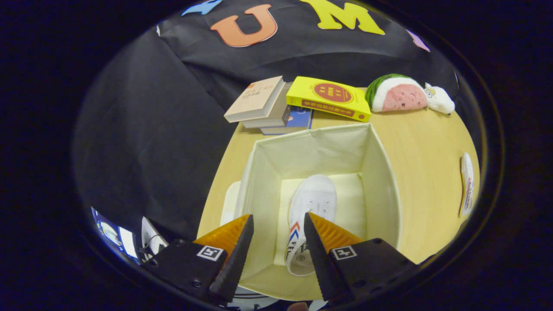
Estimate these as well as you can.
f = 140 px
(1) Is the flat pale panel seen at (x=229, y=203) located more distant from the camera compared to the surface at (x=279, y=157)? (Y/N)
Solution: Y
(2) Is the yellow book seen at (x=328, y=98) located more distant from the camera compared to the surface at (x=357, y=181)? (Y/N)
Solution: Y
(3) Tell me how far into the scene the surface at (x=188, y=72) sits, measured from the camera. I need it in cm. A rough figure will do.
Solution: 50cm
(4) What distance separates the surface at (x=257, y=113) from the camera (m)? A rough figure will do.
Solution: 0.38m
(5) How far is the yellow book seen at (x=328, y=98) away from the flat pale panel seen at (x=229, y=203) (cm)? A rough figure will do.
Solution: 45cm
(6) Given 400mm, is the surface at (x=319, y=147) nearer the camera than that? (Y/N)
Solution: Y
